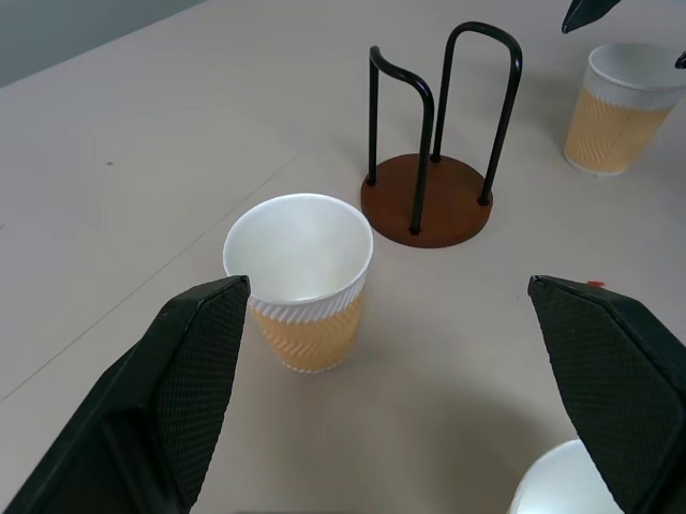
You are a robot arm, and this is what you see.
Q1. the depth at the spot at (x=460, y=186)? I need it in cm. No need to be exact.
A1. Looks like 34 centimeters.

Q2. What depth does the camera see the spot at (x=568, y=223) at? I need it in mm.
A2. It's roughly 319 millimeters from the lens.

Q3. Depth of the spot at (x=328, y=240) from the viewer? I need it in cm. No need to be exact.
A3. About 23 centimeters from the camera.

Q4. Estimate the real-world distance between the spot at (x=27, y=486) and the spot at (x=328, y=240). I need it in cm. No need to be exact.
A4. Around 19 centimeters.

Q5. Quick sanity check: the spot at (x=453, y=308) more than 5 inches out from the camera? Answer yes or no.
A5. yes

